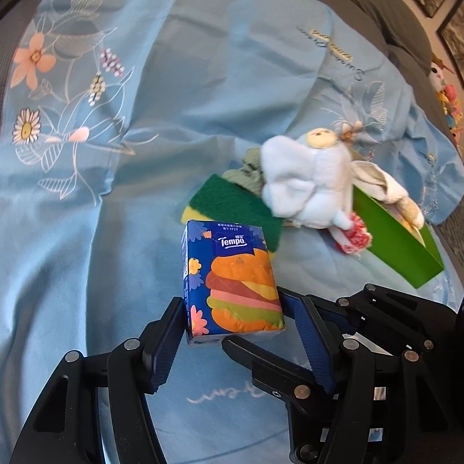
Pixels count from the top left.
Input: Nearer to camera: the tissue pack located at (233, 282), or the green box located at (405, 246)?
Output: the tissue pack
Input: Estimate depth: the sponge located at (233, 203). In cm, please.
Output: 20.7 centimeters
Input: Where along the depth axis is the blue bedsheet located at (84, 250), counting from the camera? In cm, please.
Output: 14.6 centimeters
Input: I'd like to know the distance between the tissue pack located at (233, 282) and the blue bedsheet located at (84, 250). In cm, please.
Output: 12.9 centimeters
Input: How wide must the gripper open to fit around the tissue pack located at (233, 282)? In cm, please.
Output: 5.1 centimeters
